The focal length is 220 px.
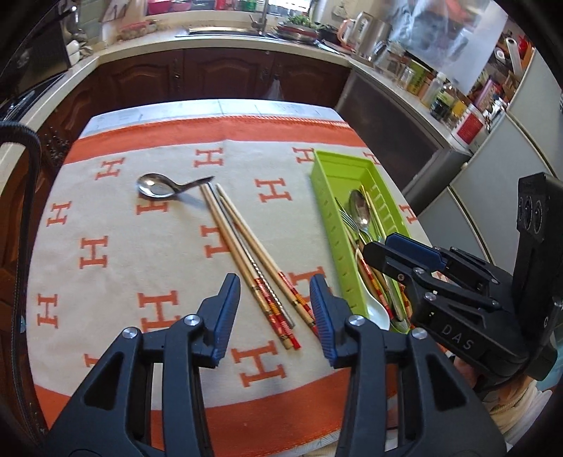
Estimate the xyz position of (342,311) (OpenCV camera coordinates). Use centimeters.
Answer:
(2.9, 4.0, 8.5)

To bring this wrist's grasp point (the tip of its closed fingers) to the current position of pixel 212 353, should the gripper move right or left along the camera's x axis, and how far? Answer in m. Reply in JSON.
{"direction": "left", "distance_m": 0.021}

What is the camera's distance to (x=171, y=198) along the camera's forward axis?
0.270m

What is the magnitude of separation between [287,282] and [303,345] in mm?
75

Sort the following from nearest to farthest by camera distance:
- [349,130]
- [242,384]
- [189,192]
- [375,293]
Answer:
[242,384]
[375,293]
[189,192]
[349,130]

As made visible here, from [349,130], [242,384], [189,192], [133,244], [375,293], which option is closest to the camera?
[242,384]

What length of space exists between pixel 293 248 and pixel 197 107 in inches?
15.03

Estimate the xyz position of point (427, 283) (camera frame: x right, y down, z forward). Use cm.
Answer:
(9.2, 3.9, 10.4)

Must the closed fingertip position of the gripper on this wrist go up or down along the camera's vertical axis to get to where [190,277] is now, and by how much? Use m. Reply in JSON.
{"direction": "down", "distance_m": 0.028}

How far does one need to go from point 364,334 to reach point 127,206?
0.304m

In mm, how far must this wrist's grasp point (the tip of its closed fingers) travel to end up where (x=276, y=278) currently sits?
112

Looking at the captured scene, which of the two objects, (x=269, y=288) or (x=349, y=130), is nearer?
(x=269, y=288)

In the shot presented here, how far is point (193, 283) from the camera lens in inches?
8.54

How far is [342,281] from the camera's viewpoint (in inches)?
9.68

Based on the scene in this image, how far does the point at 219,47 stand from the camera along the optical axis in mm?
607

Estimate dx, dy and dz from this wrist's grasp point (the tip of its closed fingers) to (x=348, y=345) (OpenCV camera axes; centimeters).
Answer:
(2.7, 1.2, -6.3)

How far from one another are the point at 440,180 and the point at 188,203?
757 mm

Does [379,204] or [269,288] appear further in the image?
[379,204]

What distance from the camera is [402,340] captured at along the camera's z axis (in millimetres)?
64

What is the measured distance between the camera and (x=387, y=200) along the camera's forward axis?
314mm

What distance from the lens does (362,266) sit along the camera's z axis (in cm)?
26.6

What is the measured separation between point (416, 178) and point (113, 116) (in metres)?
0.920

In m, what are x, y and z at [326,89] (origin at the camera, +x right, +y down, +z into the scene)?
(0.247, -0.644, 0.900)

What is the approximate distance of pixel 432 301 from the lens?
85 mm

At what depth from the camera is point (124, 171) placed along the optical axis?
0.276 metres

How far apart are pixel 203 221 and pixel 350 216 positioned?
20.6cm

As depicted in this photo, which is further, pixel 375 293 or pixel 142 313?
pixel 375 293
